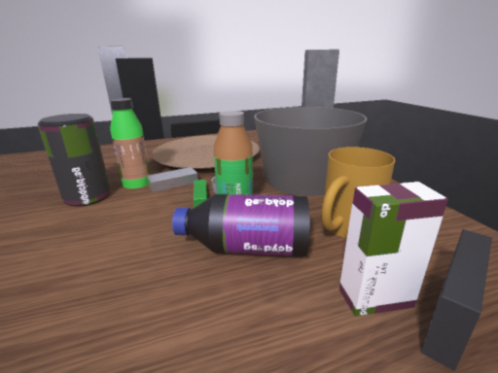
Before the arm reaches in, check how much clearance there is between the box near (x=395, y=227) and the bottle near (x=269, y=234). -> 37 millimetres
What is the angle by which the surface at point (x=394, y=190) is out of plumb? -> 90 deg
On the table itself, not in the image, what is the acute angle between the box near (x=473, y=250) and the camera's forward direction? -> 41 deg
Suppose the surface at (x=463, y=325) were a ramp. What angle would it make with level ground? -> 90 deg
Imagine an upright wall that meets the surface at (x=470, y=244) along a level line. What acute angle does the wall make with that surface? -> 90 deg
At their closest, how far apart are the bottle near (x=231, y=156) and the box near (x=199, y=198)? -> 15 millimetres
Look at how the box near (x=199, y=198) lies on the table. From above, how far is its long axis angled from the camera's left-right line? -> 81 deg
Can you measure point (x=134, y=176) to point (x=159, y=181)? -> 45 millimetres
